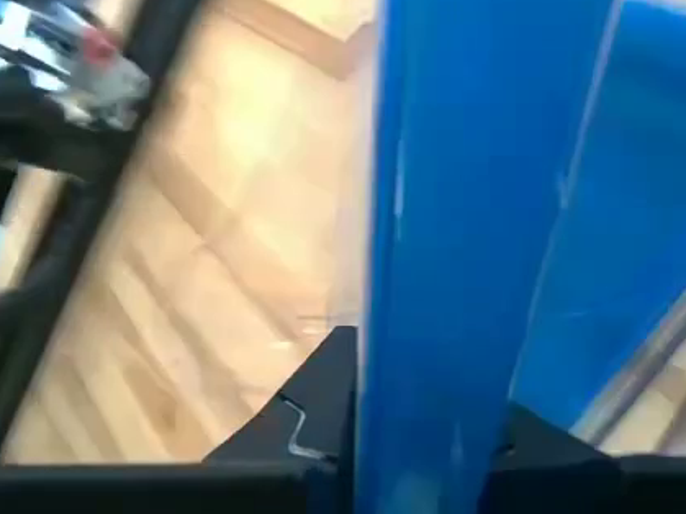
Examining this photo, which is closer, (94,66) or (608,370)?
(608,370)

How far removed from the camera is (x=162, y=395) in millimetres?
400

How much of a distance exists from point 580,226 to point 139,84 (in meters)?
0.361

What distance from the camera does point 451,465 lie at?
0.059 m

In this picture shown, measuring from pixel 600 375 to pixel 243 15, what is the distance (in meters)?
0.335

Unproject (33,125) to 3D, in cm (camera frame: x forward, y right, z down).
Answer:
(38.8, -22.9, -9.7)

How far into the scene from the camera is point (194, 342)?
0.385m

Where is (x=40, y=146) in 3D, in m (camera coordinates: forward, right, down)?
(0.402, -0.232, -0.085)

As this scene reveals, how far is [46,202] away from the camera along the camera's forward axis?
501 millimetres

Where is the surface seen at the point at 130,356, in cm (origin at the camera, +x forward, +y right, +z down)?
(43.1, -17.5, 8.1)

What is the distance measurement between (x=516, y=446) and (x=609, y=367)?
0.189 metres

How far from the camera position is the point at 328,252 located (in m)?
0.322

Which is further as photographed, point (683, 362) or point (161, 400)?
point (161, 400)

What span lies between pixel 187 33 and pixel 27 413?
0.409 m

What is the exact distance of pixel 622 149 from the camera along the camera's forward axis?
0.227 metres

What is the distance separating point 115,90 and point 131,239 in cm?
12.2

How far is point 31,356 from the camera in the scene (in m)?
0.515

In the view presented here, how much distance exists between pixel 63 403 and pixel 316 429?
1.683 ft

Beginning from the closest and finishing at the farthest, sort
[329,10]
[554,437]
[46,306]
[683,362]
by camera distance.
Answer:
[554,437], [683,362], [329,10], [46,306]

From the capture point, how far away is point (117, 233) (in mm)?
464

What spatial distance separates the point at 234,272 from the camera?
0.368 metres

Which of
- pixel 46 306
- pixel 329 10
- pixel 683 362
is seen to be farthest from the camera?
pixel 46 306

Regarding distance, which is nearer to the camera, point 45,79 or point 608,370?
point 608,370
